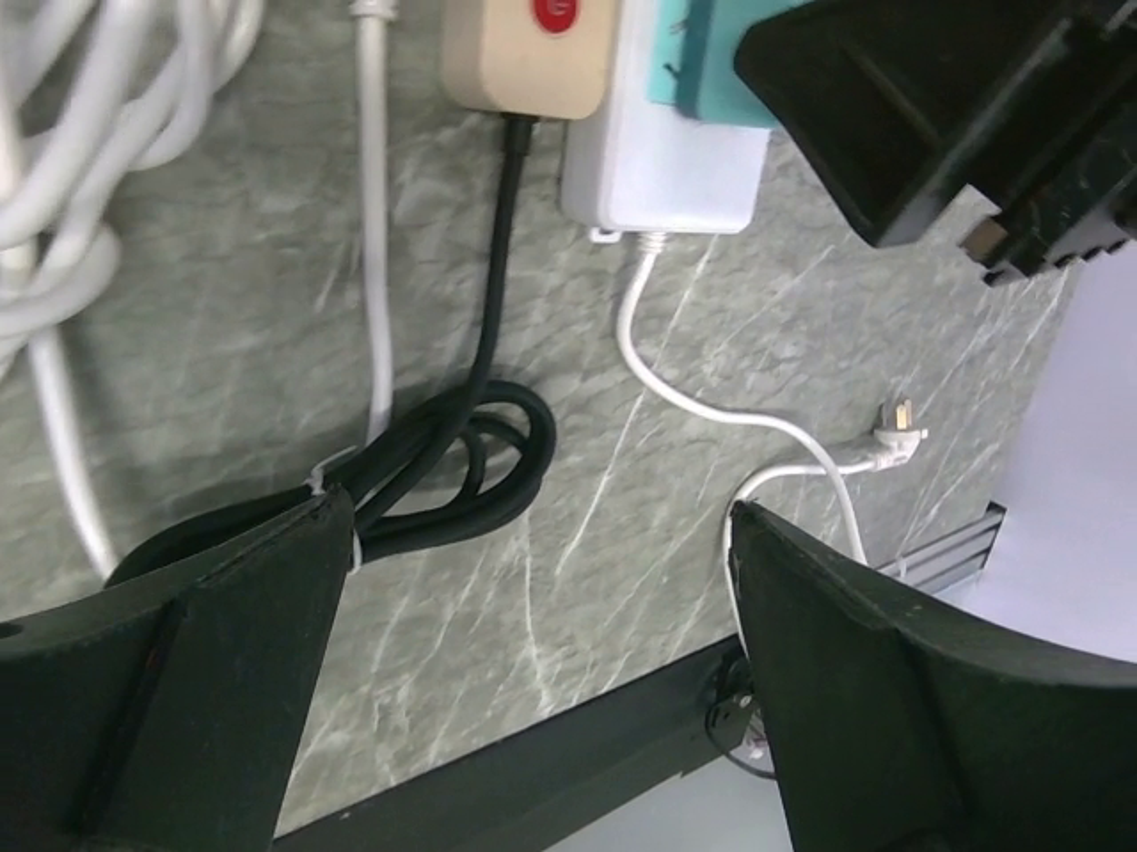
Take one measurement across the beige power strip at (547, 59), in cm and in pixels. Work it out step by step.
Real span ≈ 5.2 cm
Endpoints: (443, 59), (608, 59)
Span in pixels = 608 − 443 = 165 px
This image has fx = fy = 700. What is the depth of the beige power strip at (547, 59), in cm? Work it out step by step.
Distance = focal length × real span / span in pixels = 700 × 5.2 / 165 = 22.1 cm
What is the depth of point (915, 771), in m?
0.071
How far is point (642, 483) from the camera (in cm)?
35.9
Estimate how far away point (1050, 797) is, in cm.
5.6
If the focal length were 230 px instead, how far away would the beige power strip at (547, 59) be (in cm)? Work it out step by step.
Distance = focal length × real span / span in pixels = 230 × 5.2 / 165 = 7.2 cm
